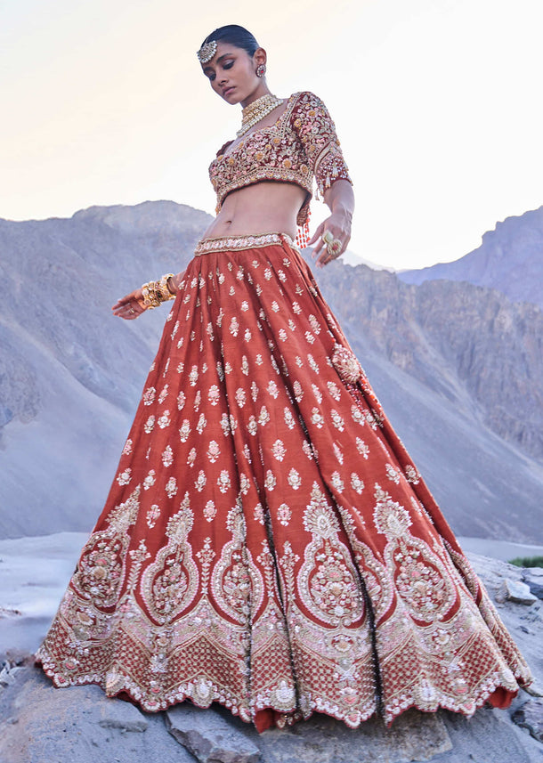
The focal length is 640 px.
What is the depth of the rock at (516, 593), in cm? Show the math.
Opposite edges: (495, 595), (537, 599)
Physical size ≈ 20.7 cm
Size in pixels = √((537 - 495)² + (599 - 595)²) = 42 px
Distance = focal length × physical size / size in pixels = 640 × 20.7 / 42 = 315.4 cm
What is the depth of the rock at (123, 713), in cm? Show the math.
Opposite edges: (100, 712), (147, 721)
Physical size ≈ 12.8 cm
Size in pixels = √((147 - 100)² + (721 - 712)²) = 48 px
Distance = focal length × physical size / size in pixels = 640 × 12.8 / 48 = 170.7 cm
